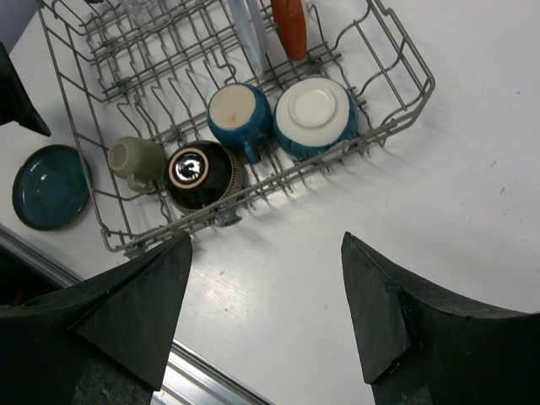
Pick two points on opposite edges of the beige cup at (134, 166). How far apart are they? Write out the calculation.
Physical size ≈ 7.0 cm
Edge pixels: (130, 188), (141, 139)
Size in pixels = √((141 - 130)² + (188 - 139)²) = 50 px
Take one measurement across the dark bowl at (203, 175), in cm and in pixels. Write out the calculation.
Physical size ≈ 10.0 cm
Edge pixels: (166, 188), (236, 158)
Size in pixels = √((236 - 166)² + (188 - 158)²) = 76 px
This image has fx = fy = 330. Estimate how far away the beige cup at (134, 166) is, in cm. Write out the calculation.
Distance = focal length · physical size / size in pixels = 330 · 7.0 / 50 = 46.2 cm
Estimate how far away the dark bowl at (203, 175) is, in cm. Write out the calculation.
Distance = focal length · physical size / size in pixels = 330 · 10.0 / 76 = 43.4 cm
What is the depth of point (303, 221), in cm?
45.0
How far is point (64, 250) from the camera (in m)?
0.51
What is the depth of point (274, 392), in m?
0.42
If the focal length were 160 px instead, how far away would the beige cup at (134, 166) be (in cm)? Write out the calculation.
Distance = focal length · physical size / size in pixels = 160 · 7.0 / 50 = 22.4 cm
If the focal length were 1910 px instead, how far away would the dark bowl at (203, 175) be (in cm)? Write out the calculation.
Distance = focal length · physical size / size in pixels = 1910 · 10.0 / 76 = 251.3 cm
